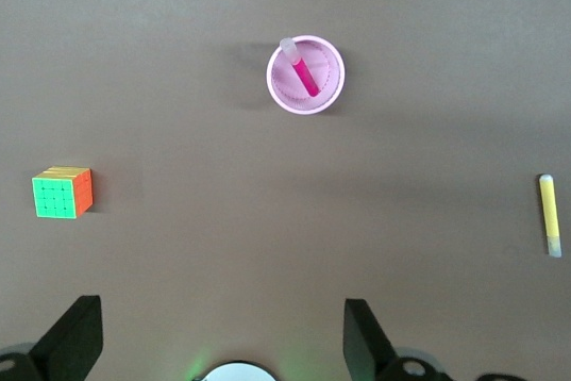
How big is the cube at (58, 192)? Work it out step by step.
Real span ≈ 7.9 cm
Edge pixels: (33, 192), (91, 192)
Span in the image = 91 − 33 = 58 px
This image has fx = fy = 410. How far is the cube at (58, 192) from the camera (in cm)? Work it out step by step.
Depth = focal length × real span / span in the image = 410 × 7.9 / 58 = 55.8 cm
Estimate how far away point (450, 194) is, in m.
0.603
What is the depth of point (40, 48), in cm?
57.9
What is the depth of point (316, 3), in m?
0.542
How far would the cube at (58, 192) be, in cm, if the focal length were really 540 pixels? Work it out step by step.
Depth = focal length × real span / span in the image = 540 × 7.9 / 58 = 73.6 cm
